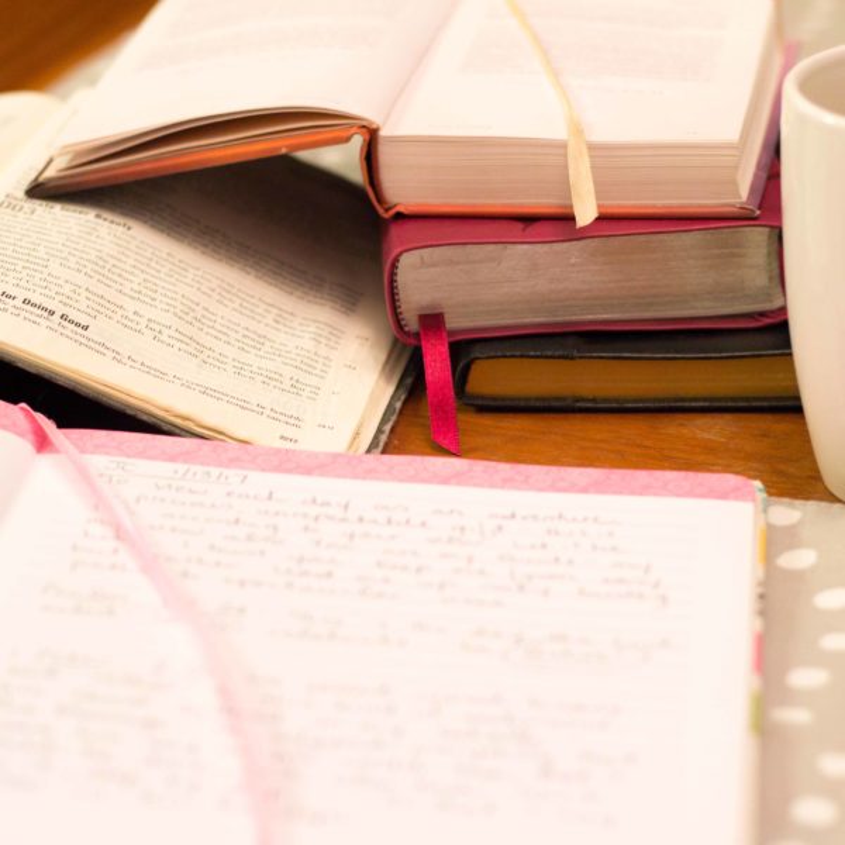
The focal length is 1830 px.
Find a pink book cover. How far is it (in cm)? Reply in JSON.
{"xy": [559, 231], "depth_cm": 64.4}
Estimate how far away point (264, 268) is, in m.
0.716
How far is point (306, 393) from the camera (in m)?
0.658
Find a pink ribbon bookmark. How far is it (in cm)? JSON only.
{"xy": [440, 382], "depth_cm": 65.9}
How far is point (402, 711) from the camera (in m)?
0.512
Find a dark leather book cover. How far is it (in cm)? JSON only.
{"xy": [630, 371], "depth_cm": 65.5}
